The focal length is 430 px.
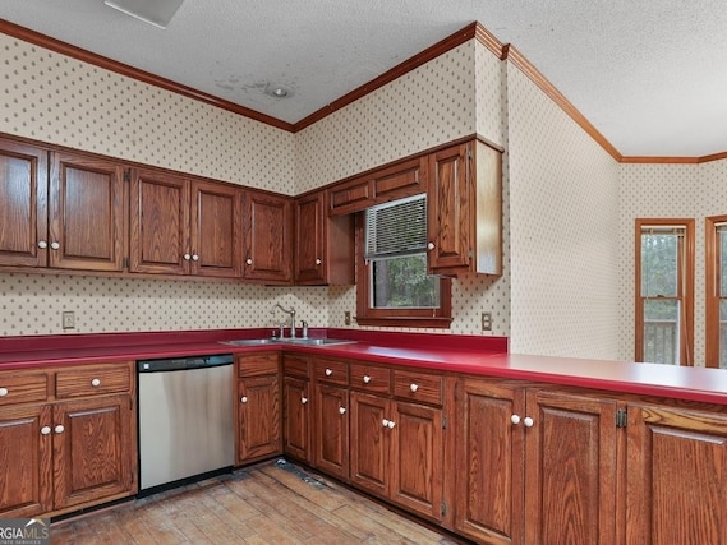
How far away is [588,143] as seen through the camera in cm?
393

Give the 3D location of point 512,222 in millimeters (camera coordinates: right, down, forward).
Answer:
(966, -320, 2706)

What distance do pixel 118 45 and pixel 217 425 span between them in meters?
2.63

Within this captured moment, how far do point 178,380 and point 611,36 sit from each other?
11.5ft

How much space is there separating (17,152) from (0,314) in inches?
39.4

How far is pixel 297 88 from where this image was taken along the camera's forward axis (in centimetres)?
338

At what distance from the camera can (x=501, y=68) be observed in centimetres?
277

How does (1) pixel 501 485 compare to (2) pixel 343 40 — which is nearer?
(1) pixel 501 485

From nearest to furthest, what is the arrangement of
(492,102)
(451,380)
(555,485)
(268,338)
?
(555,485) < (451,380) < (492,102) < (268,338)

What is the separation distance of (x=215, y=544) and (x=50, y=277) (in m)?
2.03

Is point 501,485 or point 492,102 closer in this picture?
point 501,485

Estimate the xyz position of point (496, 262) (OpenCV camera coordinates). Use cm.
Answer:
(83, -6, 263)

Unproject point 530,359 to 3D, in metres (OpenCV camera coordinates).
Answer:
(0.94, 0.49, 2.35)

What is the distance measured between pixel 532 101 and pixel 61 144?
3177 mm

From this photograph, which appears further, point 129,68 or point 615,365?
point 129,68

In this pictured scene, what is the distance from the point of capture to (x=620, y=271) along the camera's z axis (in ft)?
15.5

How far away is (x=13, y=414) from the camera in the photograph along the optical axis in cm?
230

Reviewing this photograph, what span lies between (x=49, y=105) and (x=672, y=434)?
3.77m

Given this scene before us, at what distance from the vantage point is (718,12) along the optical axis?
91.4 inches

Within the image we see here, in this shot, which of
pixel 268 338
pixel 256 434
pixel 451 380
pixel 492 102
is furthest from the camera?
pixel 268 338

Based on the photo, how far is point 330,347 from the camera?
2990 mm

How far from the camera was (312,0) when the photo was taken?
2.36 metres

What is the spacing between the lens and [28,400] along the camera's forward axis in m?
2.35
